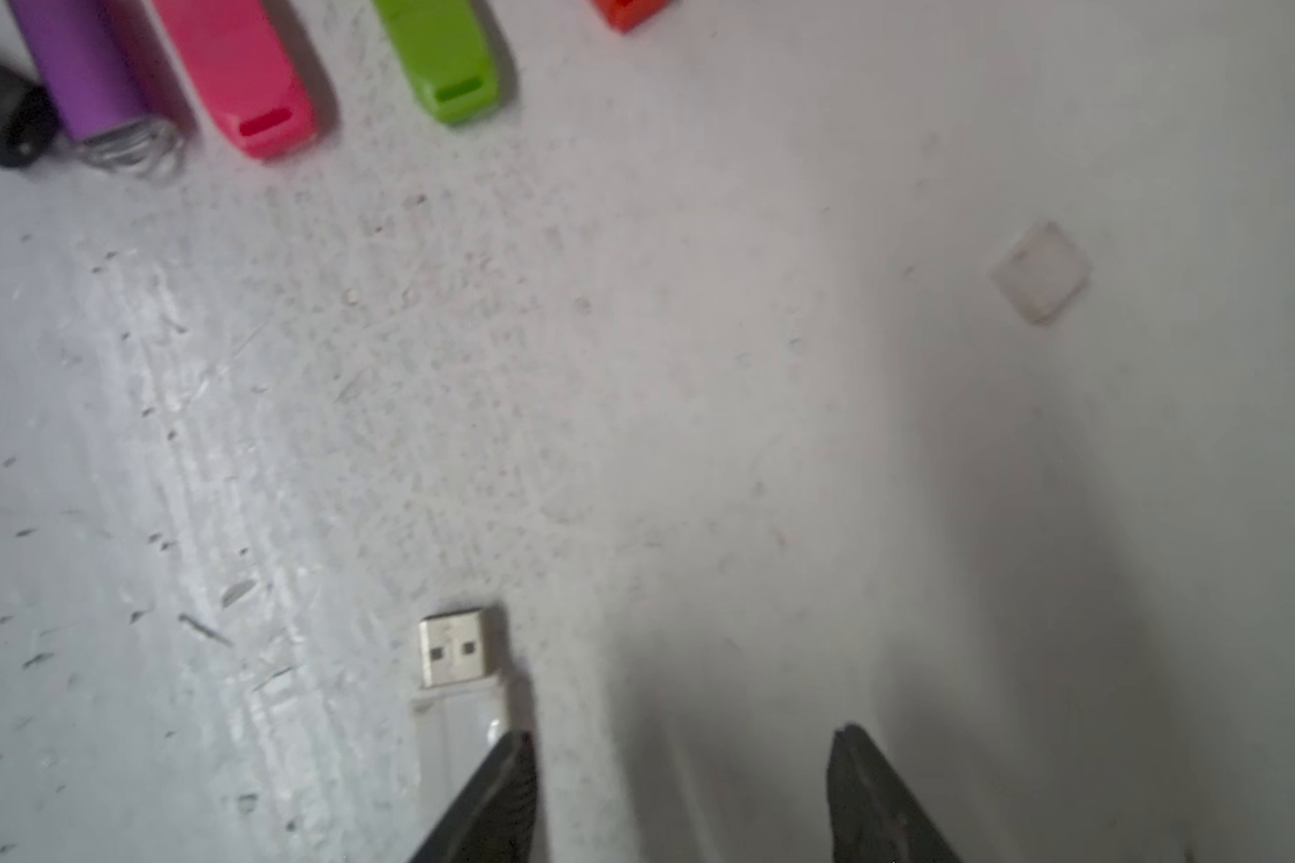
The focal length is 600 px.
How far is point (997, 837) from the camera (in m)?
0.135
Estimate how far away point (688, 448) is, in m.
0.134
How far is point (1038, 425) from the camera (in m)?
0.147
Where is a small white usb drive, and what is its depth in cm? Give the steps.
Location: (463, 721)
Edges: (413, 722), (509, 714)
Size in pixels = sqrt((509 - 413)^2 + (722 - 714)^2) = 96 px
Real size ≈ 1.9 cm
Depth = focal length * real size / size in pixels = 600 * 1.9 / 96 = 11.9 cm
